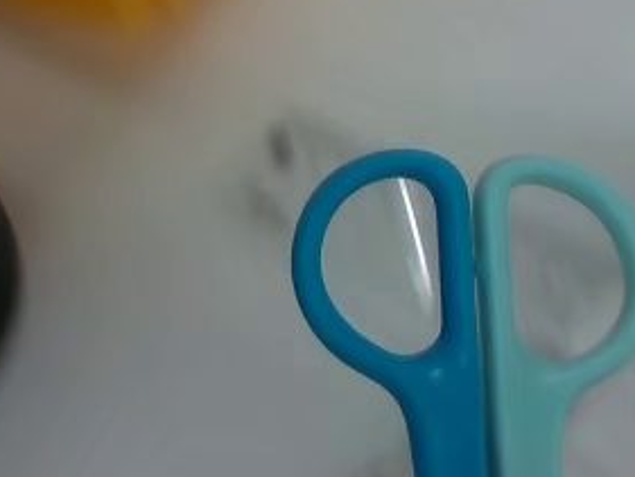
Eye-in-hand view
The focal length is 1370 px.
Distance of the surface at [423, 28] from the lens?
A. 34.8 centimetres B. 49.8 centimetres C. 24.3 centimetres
A.
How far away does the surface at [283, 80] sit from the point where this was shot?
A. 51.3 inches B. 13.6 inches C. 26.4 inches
B.
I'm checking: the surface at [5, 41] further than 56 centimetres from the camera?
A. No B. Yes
A.
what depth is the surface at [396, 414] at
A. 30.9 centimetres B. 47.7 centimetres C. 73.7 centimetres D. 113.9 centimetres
A.
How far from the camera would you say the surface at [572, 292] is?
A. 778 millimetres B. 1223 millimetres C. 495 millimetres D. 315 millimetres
D.
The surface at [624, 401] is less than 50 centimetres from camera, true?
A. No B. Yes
B.
